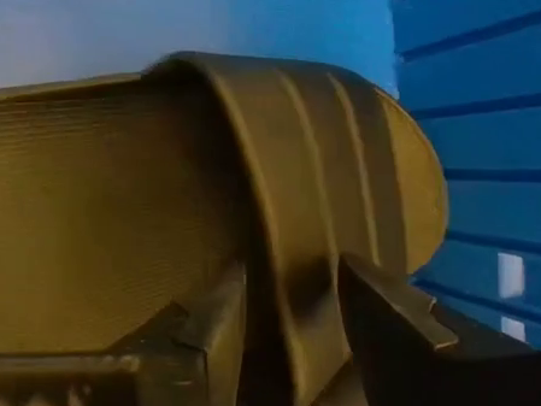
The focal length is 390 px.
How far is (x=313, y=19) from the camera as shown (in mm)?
191

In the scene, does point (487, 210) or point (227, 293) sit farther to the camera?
point (487, 210)

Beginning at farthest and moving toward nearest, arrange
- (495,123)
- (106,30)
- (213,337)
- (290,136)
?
(495,123)
(106,30)
(290,136)
(213,337)

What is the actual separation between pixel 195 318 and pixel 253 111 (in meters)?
0.06

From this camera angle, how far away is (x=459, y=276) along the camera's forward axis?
20.8 centimetres

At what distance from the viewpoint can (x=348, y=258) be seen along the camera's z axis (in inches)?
3.86

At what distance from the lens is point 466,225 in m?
0.20

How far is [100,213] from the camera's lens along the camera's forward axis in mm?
141

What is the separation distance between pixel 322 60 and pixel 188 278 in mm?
124

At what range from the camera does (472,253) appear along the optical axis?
0.20 m

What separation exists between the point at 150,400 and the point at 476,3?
209mm

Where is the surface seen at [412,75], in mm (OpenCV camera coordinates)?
(78, -71, 216)

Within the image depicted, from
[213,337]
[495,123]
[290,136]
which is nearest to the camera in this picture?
[213,337]

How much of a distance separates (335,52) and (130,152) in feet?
0.38

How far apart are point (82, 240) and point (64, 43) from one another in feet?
0.23

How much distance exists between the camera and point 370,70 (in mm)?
213

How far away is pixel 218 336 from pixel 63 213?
94mm

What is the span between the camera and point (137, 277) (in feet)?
0.48

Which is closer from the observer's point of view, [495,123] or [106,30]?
[106,30]

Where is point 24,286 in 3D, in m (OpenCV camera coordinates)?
(-0.083, 0.028, 0.131)

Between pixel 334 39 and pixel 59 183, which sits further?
pixel 334 39

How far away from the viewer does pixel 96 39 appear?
0.14 m

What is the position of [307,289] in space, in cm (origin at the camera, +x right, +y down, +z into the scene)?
(1.0, 2.4, 11.1)
